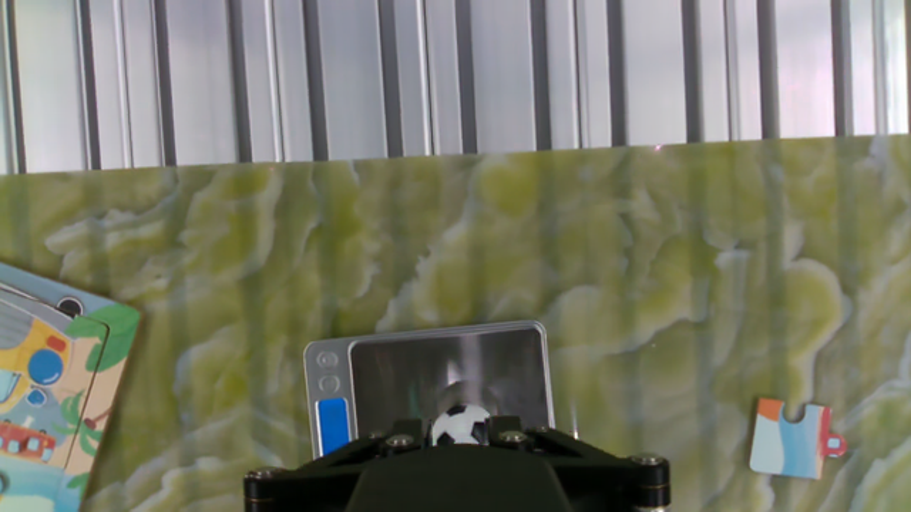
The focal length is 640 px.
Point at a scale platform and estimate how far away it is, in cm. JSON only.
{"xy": [449, 363], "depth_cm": 33.4}
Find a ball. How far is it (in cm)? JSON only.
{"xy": [460, 423], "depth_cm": 29.9}
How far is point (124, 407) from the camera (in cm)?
34.7
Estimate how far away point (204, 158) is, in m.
0.34
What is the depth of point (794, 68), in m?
0.34
